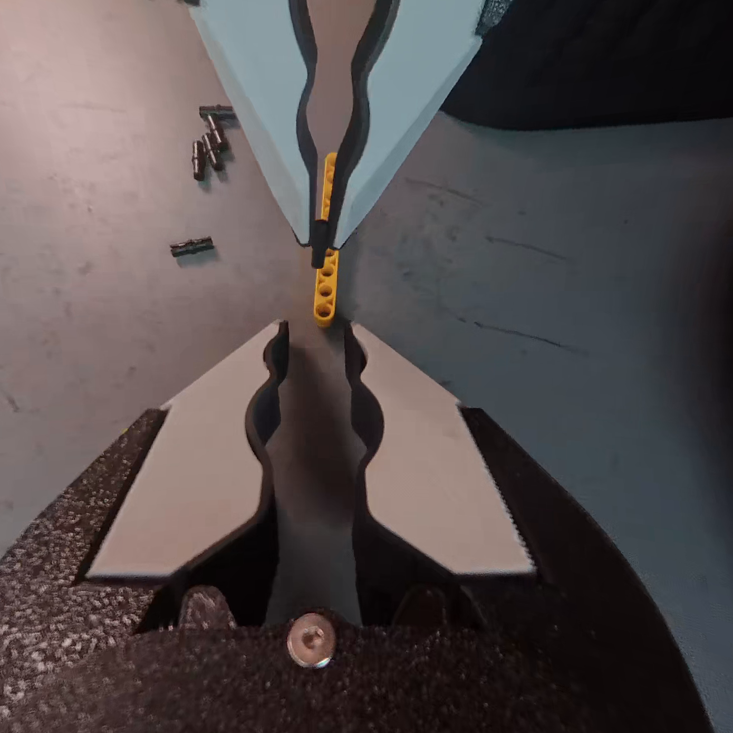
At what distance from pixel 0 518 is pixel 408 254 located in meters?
0.173

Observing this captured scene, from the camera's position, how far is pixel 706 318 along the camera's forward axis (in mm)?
176

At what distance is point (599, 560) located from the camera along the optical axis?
0.069 metres

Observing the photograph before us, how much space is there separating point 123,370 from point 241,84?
0.103m

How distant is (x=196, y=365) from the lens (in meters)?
0.150

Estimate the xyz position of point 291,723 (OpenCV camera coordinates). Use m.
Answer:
(-0.008, 0.038, 0.044)

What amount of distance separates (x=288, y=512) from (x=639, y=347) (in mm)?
142

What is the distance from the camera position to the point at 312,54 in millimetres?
96

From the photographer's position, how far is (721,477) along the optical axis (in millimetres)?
159

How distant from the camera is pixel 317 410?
15.1cm

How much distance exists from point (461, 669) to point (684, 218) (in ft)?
0.665

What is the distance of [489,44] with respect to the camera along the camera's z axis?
17.7cm

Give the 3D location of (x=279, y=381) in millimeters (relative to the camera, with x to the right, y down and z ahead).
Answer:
(-28, 5, 130)

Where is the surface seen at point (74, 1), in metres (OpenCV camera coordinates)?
(-0.139, -0.171, 0.188)

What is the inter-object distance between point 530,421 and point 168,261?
14.9cm

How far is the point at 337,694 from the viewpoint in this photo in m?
0.047

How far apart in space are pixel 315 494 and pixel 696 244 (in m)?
0.178

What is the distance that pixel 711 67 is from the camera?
0.614ft
